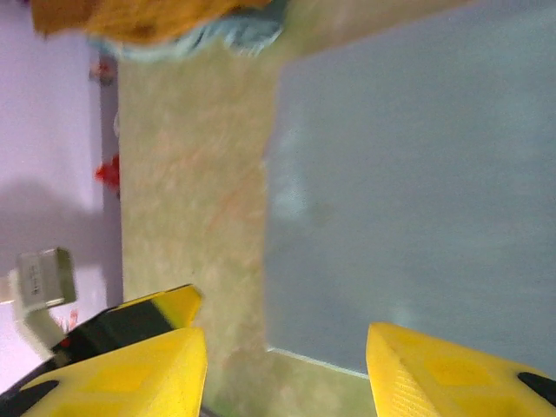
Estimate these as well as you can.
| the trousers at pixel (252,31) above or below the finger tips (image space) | above |
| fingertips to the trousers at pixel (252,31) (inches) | left by 1, then up by 4, then forward by 12 |
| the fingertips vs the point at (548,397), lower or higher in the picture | higher |
